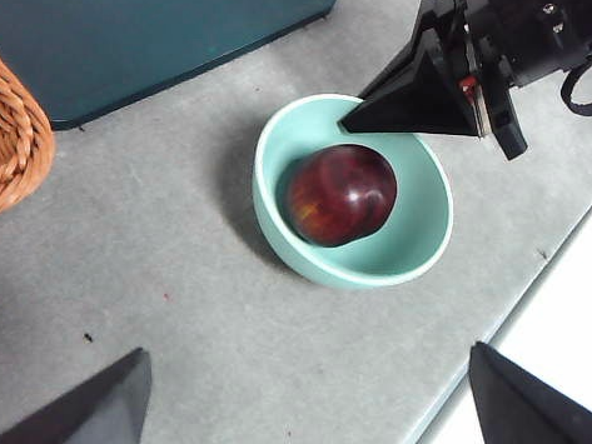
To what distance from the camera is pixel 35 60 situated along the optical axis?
0.335 m

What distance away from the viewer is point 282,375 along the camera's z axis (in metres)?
0.310

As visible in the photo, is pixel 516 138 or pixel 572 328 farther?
pixel 572 328

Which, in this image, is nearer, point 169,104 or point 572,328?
point 169,104

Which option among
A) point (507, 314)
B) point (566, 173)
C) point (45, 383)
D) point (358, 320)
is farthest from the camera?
point (566, 173)

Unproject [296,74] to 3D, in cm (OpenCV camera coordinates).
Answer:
(0.0, -10.7, 41.0)

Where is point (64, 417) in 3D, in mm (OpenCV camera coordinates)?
(-37, 31, 92)

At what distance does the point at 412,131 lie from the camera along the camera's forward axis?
0.346 meters

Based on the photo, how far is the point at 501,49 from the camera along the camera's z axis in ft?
0.969

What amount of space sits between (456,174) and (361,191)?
14.2cm

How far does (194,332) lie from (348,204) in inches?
4.23

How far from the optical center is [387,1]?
1.591 feet

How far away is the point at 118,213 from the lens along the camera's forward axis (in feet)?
1.036

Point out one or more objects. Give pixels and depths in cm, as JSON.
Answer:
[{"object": "counter", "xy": [178, 337], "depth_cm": 29.8}, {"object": "plum", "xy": [339, 195], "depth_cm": 31.1}]

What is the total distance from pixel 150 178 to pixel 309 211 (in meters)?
0.095

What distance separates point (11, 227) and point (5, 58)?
10.4cm

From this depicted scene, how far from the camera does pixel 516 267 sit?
1.332ft

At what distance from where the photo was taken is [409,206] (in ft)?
1.174
